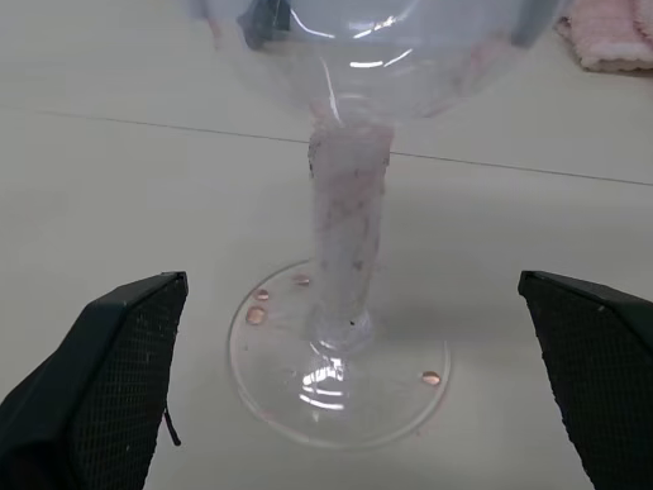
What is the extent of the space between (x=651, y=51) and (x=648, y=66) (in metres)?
0.013

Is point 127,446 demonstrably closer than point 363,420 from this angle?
Yes

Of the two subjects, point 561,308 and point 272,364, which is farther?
point 272,364

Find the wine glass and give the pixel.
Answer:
[341,252]

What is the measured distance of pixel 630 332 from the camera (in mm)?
71

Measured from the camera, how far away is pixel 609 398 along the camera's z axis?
76mm

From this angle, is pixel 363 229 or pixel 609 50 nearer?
pixel 363 229

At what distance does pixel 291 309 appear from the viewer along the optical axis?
0.174 m

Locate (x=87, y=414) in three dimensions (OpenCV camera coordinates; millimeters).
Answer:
(-29, 21, 59)

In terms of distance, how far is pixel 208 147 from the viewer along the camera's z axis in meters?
0.237

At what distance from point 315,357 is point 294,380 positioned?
11mm

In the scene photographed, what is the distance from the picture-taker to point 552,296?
3.62 inches

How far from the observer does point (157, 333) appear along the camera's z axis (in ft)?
0.269

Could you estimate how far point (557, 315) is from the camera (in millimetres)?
90

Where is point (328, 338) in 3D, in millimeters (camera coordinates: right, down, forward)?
(1, 31, 165)

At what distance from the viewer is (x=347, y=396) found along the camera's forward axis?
15.3 cm

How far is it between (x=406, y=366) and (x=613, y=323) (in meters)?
0.092
